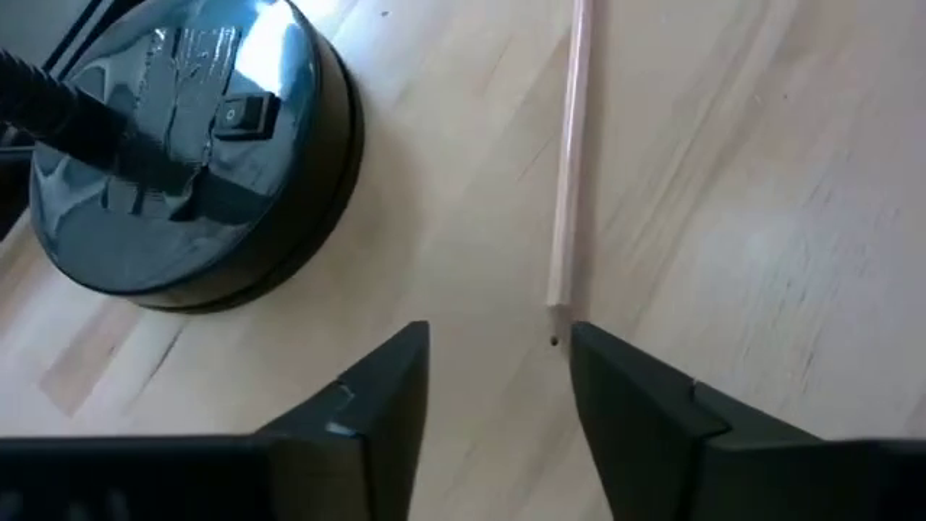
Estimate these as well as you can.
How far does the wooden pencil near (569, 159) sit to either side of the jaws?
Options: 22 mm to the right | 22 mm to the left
22 mm to the right
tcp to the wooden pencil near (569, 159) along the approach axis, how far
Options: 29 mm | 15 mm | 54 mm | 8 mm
54 mm
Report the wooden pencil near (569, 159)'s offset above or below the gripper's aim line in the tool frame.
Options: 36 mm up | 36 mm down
36 mm up
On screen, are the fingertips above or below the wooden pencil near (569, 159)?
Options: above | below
below
